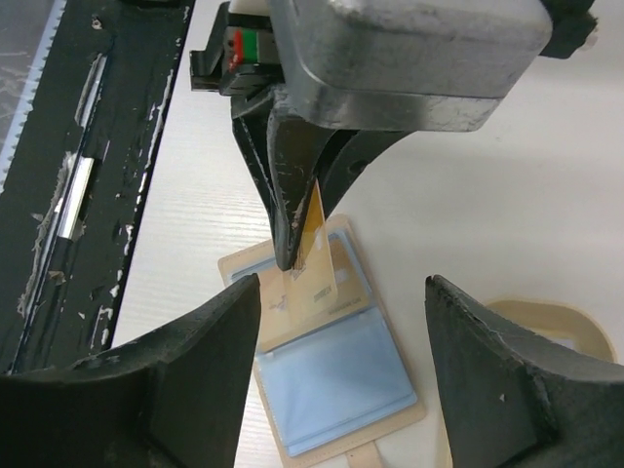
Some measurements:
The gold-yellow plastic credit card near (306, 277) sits 219 mm from the camera.
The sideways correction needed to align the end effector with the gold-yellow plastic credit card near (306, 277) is 19 mm to the left.
